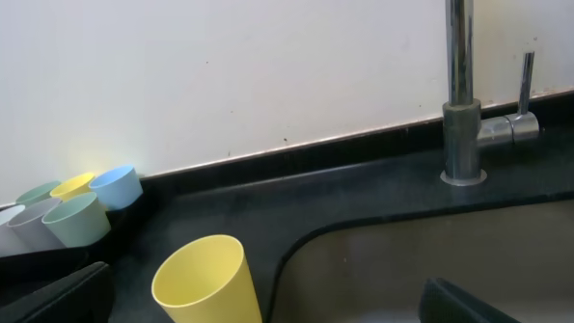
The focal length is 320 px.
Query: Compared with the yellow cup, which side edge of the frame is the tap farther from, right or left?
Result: left
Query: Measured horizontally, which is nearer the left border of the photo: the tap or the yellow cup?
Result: the yellow cup
